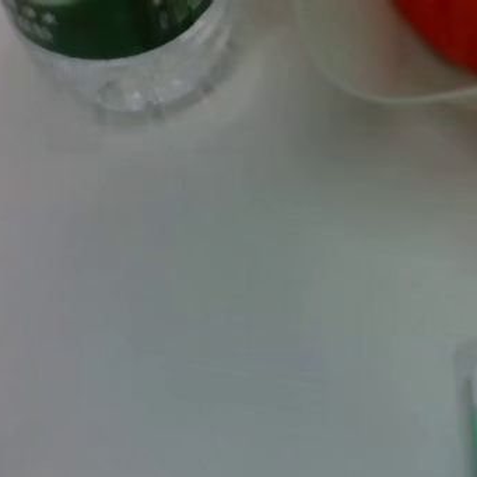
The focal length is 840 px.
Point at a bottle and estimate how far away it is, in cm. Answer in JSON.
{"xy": [127, 55], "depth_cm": 21.6}
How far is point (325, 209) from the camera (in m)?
0.231
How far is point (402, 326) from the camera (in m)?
0.219
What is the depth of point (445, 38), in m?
0.225
